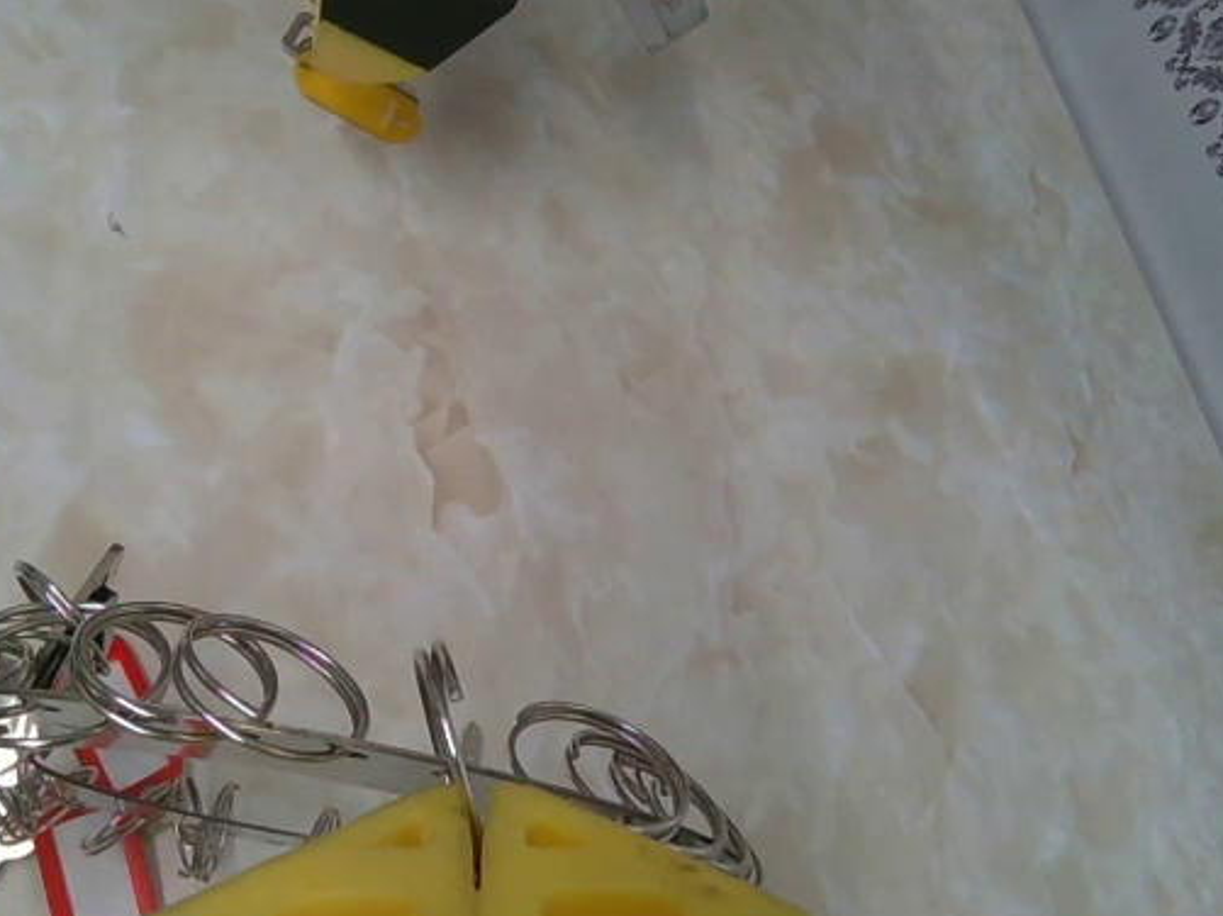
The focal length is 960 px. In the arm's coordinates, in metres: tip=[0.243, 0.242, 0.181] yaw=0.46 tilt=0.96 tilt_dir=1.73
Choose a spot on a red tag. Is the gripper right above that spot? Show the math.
Red tag: pixel (98, 870)
Spot straight below the gripper: (208, 898)
Gap right in the picture ≈ -0.026 m
Gap up in the picture ≈ 0.005 m
Picture right, in the arm's axes = (cos(yaw), sin(yaw)) = (cos(0.46), sin(0.46)) = (0.896, 0.444)
Picture up, in the arm's axes = (-sin(yaw), cos(yaw)) = (-0.444, 0.896)
Move = gap right * picture right + gap up * picture up = -0.026 * (0.896, 0.444) + 0.005 * (-0.444, 0.896) = (-0.026, -0.007) m
Target = tip + move = (0.243, 0.242) + (-0.026, -0.007) = (0.217, 0.235) m
Length of the move = sqrt((-0.026)^2 + (-0.007)^2) = 0.027 m
Lined up (within 0.02 m)? 0.027 >= 0.02, so no
